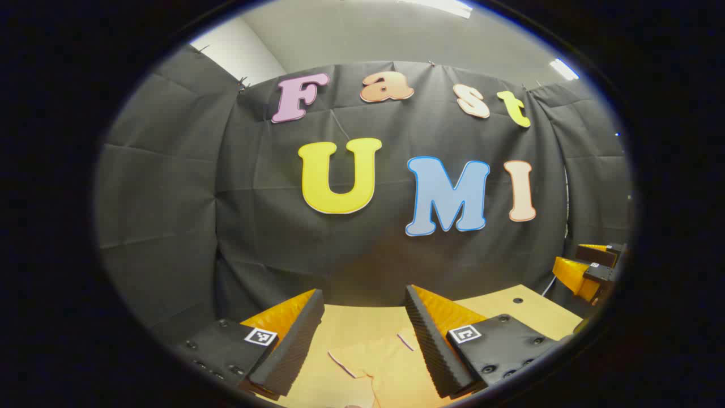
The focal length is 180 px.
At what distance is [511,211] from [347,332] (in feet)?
3.05

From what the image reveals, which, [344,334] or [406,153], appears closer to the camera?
[344,334]

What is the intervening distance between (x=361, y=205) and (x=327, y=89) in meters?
0.75

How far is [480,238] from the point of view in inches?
26.90

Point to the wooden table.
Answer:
[527, 309]

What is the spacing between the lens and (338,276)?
27.28 inches

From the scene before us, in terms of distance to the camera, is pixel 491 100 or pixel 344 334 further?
pixel 491 100

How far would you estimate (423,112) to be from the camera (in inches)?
27.69

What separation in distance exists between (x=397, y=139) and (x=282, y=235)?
2.225 feet

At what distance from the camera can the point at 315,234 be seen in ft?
2.31

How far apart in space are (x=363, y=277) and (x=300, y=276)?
10.67 inches

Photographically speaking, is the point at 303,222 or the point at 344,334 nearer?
the point at 344,334

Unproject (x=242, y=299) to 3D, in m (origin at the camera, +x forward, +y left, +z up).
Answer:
(0.696, 0.642, -0.548)

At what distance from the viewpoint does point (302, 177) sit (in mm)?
725

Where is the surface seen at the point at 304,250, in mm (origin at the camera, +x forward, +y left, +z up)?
(702, 237, -191)

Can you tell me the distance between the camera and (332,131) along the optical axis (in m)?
0.75

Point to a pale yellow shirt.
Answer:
[379,362]

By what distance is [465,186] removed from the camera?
0.69 metres

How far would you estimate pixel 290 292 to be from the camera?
2.303 feet
